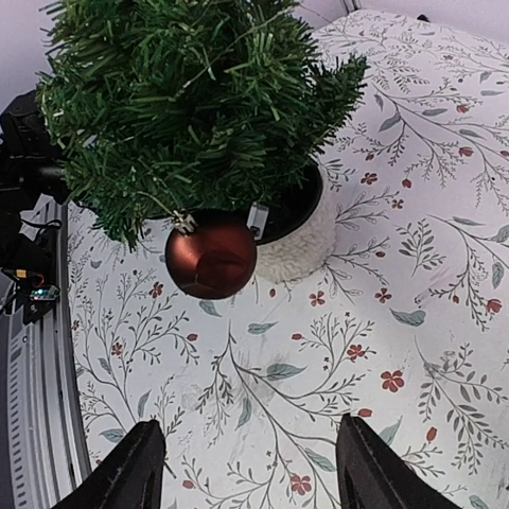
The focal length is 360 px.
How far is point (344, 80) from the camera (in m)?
0.177
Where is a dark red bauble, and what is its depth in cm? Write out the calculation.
Pixel: (212, 260)
Opposite edges: (165, 255), (256, 255)
Size in pixels = 256 − 165 = 91 px
Real size ≈ 4.6 cm
Depth = focal length × real size ÷ size in pixels = 360 × 4.6 ÷ 91 = 18.2 cm
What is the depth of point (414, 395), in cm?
21.3
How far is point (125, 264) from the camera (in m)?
0.432
